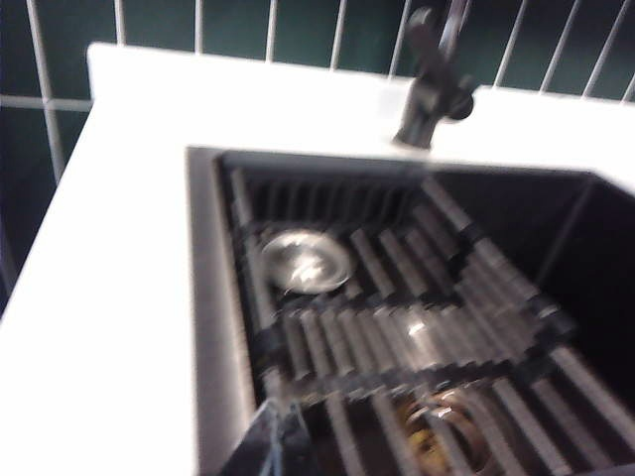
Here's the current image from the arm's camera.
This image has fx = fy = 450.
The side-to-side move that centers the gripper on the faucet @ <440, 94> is 115 millimetres to the right.
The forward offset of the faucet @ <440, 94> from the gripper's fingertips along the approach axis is 385 millimetres.
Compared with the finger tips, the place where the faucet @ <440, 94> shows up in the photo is higher.
